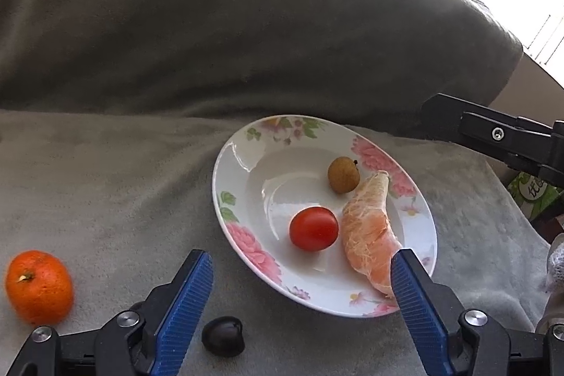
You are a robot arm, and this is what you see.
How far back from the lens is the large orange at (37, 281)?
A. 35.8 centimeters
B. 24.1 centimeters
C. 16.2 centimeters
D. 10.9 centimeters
D. 10.9 centimeters
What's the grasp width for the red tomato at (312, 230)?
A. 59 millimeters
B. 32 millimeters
B. 32 millimeters
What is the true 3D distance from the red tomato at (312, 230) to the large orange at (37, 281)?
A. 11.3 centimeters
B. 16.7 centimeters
B. 16.7 centimeters
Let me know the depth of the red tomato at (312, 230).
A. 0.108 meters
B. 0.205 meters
B. 0.205 meters
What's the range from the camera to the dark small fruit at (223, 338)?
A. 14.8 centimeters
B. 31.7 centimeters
A. 14.8 centimeters
